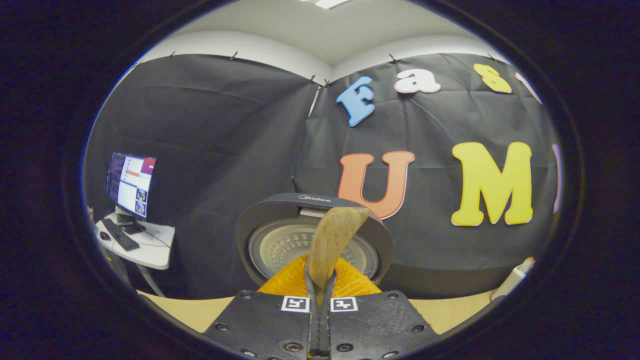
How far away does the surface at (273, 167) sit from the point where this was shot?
859 millimeters

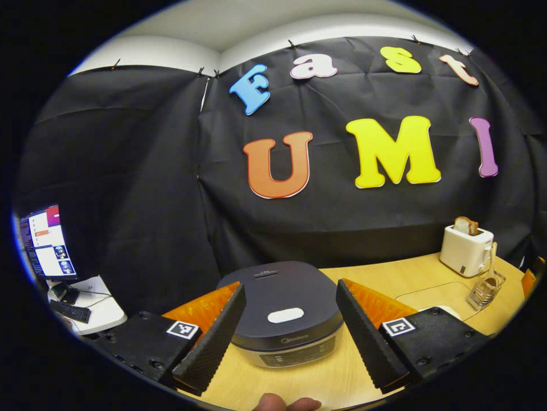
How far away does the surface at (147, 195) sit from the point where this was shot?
695 millimeters

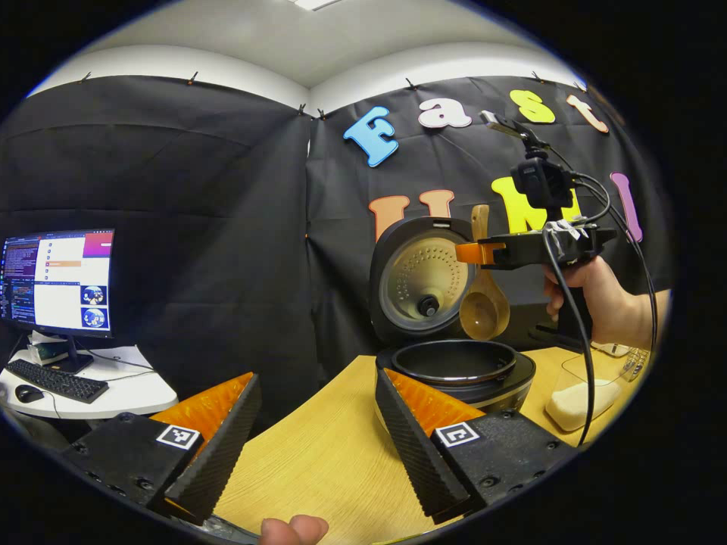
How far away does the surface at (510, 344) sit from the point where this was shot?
653 millimeters

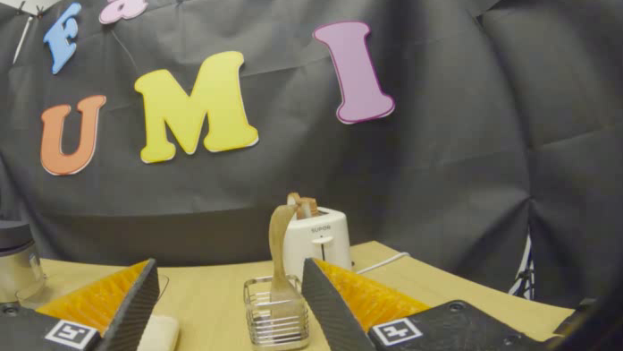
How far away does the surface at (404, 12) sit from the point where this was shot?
723 millimeters

